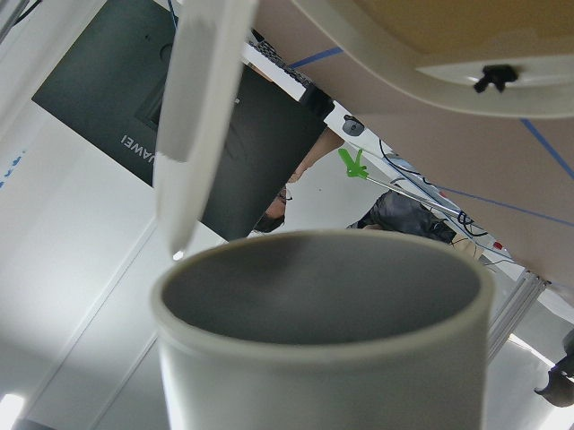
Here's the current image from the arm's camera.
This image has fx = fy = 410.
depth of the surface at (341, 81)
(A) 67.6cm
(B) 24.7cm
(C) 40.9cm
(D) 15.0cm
A
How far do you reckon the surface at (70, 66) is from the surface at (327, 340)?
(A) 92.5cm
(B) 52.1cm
A
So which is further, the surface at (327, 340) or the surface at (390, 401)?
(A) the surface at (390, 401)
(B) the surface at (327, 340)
B
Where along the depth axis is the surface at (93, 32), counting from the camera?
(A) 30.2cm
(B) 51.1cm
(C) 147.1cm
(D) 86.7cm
D
